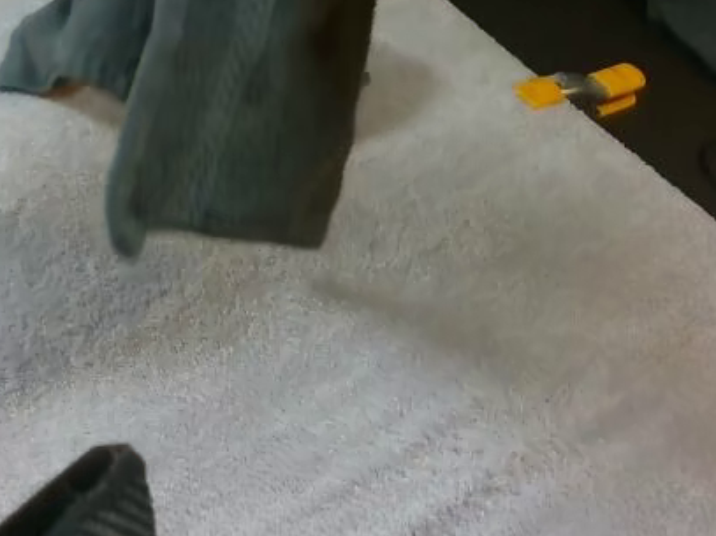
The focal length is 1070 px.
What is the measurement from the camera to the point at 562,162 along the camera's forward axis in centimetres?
76.1

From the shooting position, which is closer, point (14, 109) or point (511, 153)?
point (14, 109)

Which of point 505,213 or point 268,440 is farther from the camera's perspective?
point 505,213

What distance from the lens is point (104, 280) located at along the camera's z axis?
0.587 m

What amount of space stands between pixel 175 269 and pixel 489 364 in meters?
0.186

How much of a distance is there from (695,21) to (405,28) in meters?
0.689

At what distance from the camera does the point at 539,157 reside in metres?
0.759

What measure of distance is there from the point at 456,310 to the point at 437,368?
48 millimetres

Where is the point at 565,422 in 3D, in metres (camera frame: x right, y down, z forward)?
(0.116, 0.087, 0.596)

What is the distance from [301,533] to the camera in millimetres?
512

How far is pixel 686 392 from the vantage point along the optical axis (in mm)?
635

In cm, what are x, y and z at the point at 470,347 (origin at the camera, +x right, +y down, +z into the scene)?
(6.5, 4.6, 61.8)

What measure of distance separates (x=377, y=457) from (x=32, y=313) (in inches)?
7.51

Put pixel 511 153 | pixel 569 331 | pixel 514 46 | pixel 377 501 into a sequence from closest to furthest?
pixel 377 501, pixel 569 331, pixel 511 153, pixel 514 46

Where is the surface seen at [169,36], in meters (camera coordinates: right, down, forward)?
(-0.064, -0.080, 0.372)

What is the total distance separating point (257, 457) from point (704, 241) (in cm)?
37.4

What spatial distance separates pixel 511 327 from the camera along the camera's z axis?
63.6 cm

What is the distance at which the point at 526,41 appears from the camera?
1.309m

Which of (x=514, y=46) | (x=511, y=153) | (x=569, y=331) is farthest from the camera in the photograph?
(x=514, y=46)

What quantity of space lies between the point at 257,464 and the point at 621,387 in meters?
0.225

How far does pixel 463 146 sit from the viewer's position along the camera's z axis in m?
0.745

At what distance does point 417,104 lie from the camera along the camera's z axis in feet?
2.510

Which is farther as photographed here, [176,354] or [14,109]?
[14,109]
